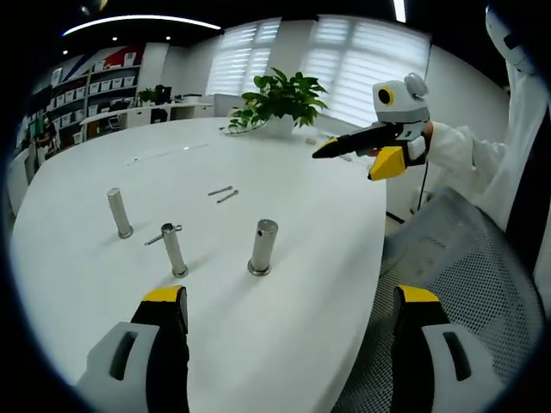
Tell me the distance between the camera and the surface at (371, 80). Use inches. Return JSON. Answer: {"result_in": 67.2}
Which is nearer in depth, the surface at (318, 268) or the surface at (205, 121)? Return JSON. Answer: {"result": "surface at (318, 268)"}
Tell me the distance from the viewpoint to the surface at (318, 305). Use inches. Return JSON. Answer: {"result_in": 6.9}
